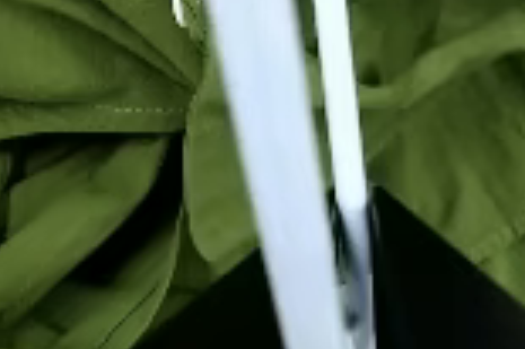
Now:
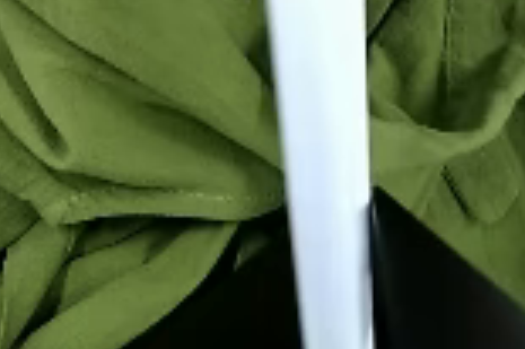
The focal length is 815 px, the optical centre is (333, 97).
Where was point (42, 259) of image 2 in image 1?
out of view
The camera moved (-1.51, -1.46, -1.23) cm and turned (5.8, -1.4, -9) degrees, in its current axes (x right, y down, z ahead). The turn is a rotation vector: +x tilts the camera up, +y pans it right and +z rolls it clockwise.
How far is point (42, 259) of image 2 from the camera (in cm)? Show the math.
Match in image 1: out of view, so can't triangulate
Estimated depth ≈ 25.1 cm
